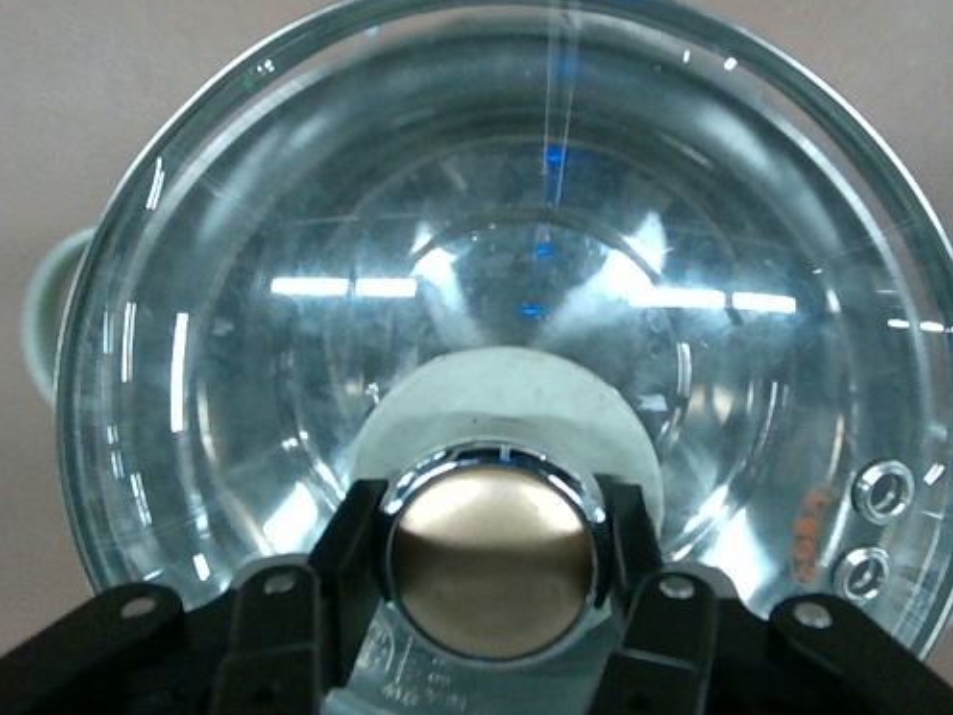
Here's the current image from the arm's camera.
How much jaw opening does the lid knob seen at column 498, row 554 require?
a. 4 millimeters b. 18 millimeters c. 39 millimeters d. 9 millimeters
c
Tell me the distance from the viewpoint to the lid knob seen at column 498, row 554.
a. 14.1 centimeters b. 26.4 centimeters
a
